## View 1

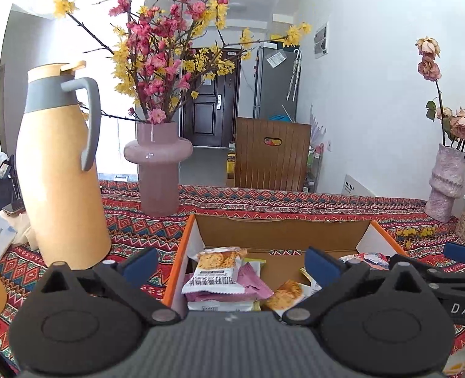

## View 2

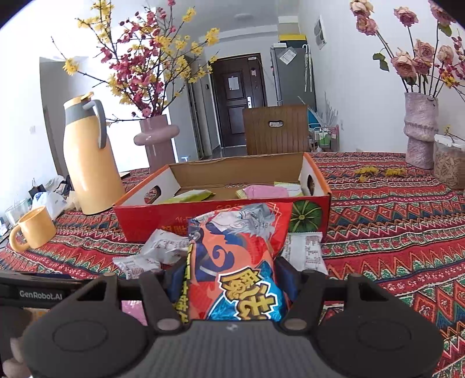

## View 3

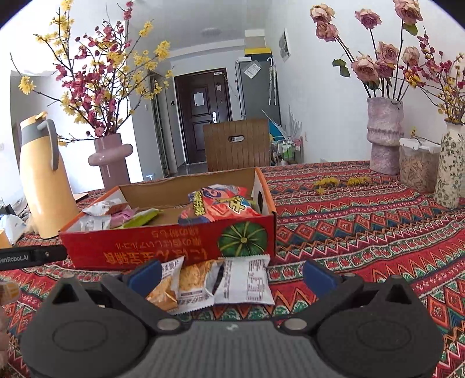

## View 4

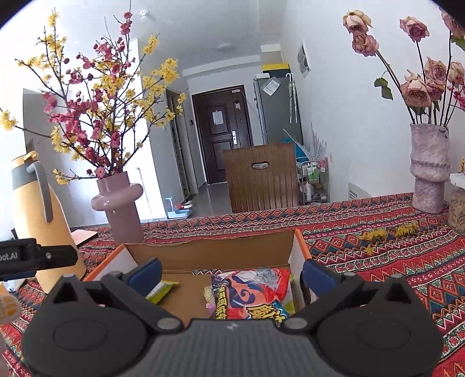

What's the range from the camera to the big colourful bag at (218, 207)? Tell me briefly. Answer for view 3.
About 242 millimetres.

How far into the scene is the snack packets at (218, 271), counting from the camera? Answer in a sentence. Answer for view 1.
It's 221 millimetres away.

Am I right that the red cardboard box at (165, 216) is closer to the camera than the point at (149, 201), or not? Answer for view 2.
Yes.

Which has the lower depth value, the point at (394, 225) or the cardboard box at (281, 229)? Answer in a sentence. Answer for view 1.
The cardboard box at (281, 229) is the nearer one.

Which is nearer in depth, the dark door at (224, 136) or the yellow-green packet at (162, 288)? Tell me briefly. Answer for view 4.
Should be the yellow-green packet.

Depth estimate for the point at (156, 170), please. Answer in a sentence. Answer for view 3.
The point at (156, 170) sits about 3291 millimetres away.

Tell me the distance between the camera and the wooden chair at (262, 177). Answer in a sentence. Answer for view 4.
Its depth is about 1137 millimetres.

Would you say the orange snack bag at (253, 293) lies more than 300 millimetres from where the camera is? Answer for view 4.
No.

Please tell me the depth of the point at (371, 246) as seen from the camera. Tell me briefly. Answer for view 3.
251 millimetres from the camera.

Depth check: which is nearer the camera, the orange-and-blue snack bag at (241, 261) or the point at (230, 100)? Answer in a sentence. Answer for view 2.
It looks like the orange-and-blue snack bag at (241, 261) is nearer.

